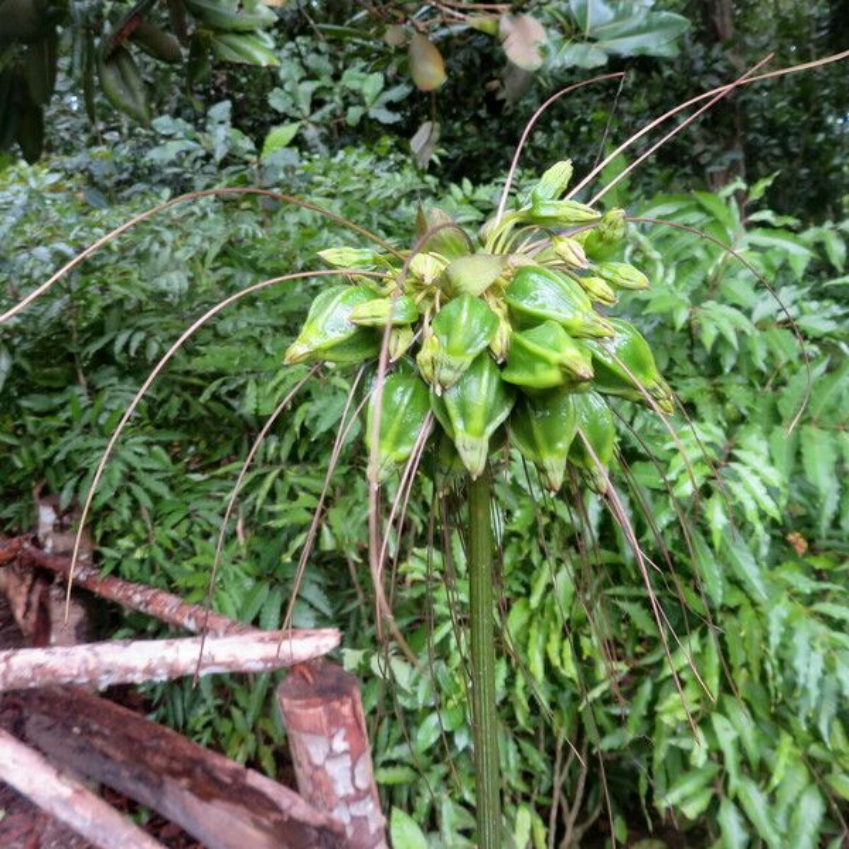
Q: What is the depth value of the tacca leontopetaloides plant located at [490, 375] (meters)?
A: 0.59
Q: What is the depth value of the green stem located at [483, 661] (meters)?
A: 0.64
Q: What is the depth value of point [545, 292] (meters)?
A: 0.59
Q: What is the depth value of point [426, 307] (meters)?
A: 0.61
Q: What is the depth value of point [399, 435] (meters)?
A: 0.60
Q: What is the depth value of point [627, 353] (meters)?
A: 0.63
